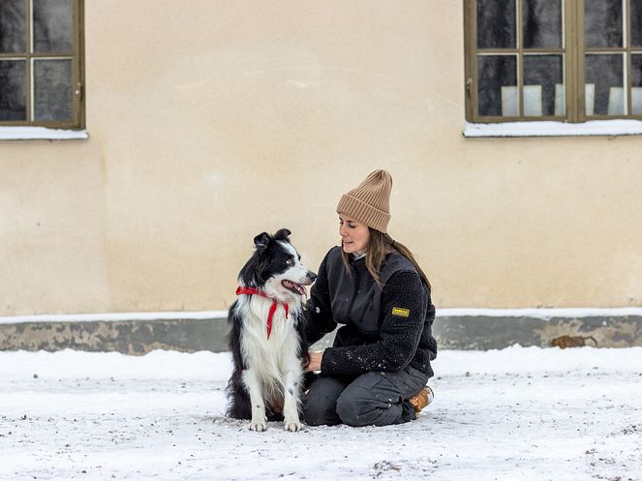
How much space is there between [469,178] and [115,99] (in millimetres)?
2827

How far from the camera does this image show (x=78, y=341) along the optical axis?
15612 millimetres

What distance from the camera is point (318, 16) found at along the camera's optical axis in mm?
15658

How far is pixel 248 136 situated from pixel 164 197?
812mm

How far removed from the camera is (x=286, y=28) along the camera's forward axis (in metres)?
15.7

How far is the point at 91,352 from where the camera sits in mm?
15570

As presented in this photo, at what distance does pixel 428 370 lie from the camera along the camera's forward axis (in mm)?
10893

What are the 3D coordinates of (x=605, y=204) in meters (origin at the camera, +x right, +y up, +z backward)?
(2.23, 0.28, -15.82)

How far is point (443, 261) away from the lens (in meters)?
15.7

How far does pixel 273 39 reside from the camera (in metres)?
15.7

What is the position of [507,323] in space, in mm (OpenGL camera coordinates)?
(1445, -644, -15591)

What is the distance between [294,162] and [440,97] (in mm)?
1246

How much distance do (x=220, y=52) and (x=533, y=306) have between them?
10.3 feet

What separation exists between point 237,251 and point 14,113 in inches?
84.7

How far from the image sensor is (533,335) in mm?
15634

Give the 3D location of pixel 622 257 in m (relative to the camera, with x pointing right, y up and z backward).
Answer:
(2.36, -0.14, -15.83)

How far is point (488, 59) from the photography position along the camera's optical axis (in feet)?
52.8

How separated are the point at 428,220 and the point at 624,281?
1615 millimetres
